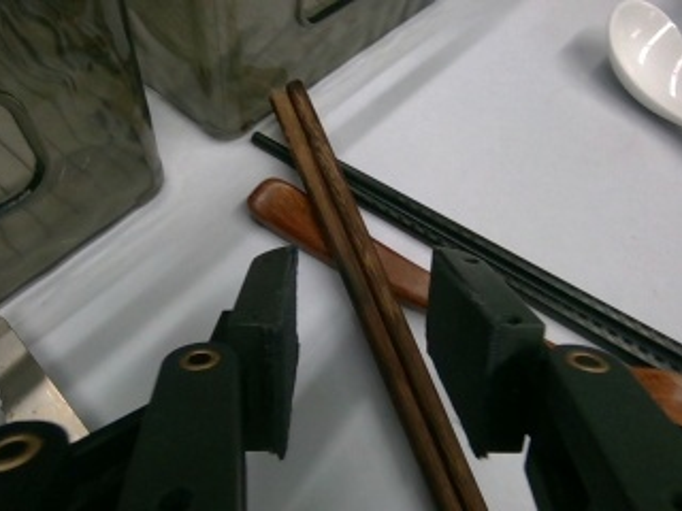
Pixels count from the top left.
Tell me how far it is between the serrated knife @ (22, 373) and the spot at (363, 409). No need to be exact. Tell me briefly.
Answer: Roughly 89 mm.
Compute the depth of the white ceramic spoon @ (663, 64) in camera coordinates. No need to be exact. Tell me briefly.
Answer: Around 210 mm.
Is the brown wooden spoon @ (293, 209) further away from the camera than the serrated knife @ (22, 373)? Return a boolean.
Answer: True
